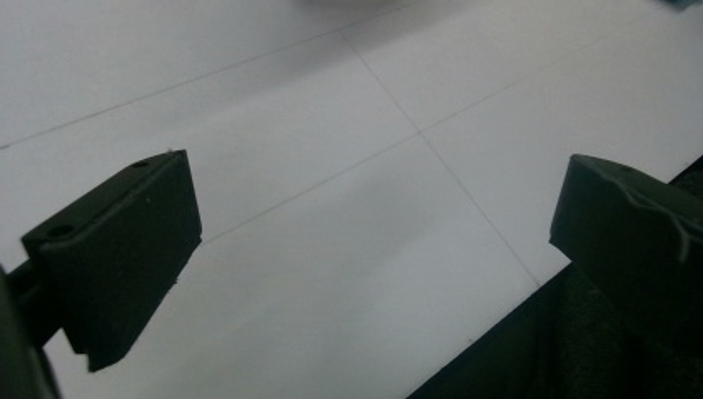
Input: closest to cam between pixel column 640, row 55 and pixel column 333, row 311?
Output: pixel column 333, row 311
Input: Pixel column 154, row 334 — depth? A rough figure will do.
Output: 15 centimetres
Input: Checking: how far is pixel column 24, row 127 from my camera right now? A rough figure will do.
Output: 18 centimetres
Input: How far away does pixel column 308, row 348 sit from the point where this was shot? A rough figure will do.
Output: 16 centimetres
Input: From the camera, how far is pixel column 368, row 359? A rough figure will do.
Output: 16 centimetres
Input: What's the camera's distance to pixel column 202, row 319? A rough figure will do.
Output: 16 centimetres
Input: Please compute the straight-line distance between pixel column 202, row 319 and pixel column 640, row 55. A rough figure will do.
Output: 35 centimetres
